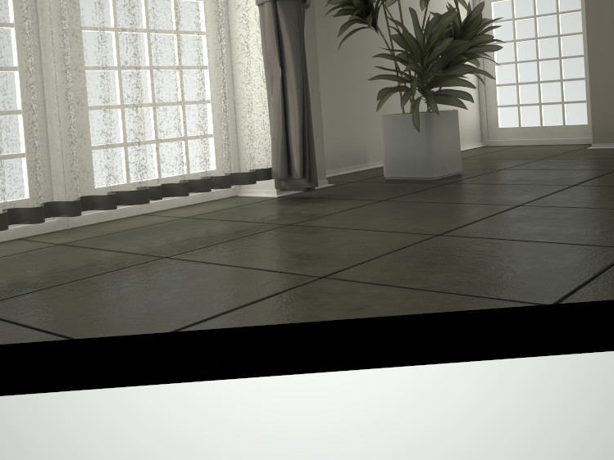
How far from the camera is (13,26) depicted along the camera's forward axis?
93.8 inches

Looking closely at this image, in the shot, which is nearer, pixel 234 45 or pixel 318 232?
pixel 318 232

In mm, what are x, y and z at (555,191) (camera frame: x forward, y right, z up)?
(3041, 1038, 159)

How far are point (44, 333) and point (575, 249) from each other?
1.34 m

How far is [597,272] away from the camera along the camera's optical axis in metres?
1.70

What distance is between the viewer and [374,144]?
4.71 m

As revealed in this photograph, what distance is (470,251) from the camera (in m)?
2.02

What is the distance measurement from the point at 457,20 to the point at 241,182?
62.0 inches

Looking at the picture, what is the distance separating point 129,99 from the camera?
8.98 feet

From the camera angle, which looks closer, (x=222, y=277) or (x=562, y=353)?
(x=562, y=353)

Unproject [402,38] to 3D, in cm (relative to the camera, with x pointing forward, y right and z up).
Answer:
(348, 47, 94)

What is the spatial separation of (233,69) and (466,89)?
295 centimetres

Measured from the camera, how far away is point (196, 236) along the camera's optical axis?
8.43ft

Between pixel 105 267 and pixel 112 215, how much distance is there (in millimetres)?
1001

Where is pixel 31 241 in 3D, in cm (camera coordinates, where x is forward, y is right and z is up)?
(272, -103, -4)

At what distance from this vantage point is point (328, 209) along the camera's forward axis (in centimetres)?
299

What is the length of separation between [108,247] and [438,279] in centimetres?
123

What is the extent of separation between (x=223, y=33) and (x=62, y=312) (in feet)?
5.70

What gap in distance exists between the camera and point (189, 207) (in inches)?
133

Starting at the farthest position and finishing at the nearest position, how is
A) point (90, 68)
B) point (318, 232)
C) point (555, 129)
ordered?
point (555, 129), point (90, 68), point (318, 232)

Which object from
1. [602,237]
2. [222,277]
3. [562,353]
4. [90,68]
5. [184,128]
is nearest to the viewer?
[562,353]

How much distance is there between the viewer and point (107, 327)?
155 centimetres

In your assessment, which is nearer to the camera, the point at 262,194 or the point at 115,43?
the point at 115,43
